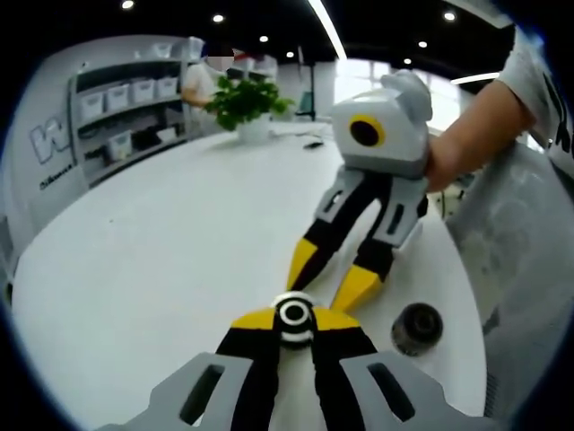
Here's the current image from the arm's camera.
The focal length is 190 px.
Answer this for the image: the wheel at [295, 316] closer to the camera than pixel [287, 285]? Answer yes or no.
Yes.
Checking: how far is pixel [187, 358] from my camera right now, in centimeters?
Looks like 9.8 cm.
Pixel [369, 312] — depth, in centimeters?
Roughly 13.5 cm.
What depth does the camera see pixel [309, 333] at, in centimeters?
The camera is 10.7 cm from pixel [309, 333].
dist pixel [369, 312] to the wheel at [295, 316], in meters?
Around 0.064 m.
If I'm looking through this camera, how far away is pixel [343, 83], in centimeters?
I'd estimate 352.9 cm.
